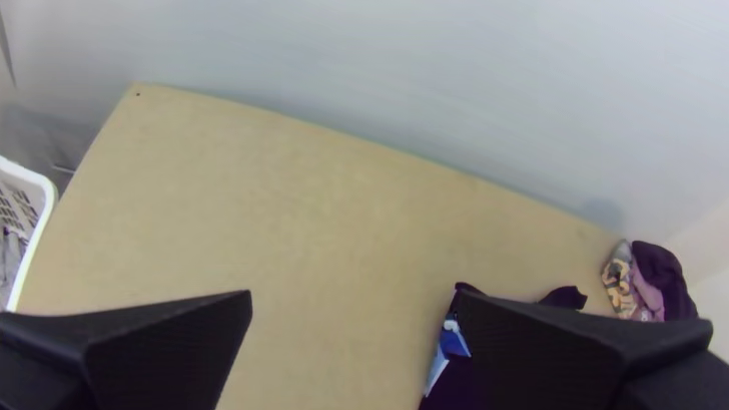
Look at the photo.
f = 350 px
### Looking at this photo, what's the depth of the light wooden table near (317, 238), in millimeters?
438 mm

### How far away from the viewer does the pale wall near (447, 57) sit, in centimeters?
44.4 cm

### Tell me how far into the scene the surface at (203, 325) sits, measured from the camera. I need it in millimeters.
73 mm

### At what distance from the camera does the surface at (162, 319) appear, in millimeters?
58 mm

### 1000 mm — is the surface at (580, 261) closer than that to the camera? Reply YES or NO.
YES

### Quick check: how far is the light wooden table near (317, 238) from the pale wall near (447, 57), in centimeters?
30.4 cm

